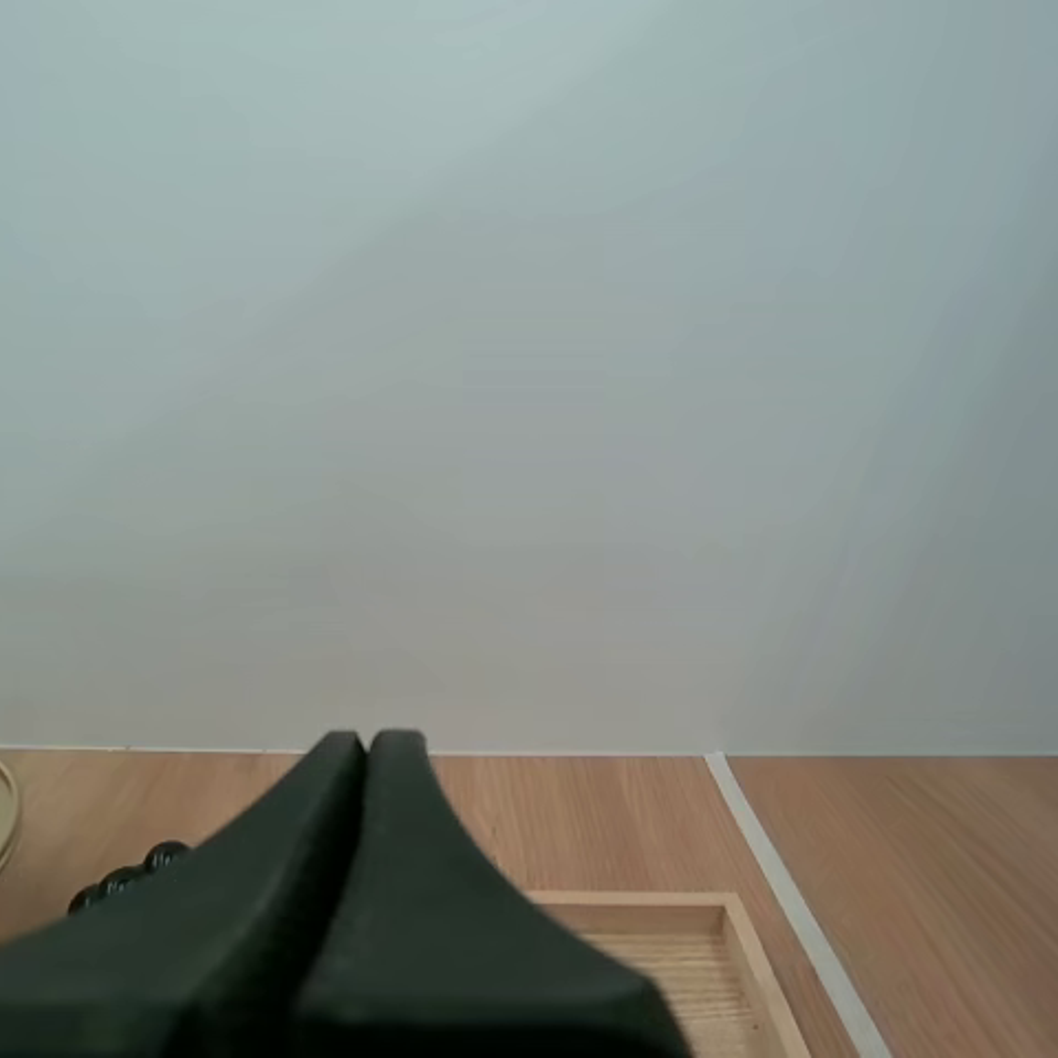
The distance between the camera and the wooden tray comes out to 34.5 centimetres.
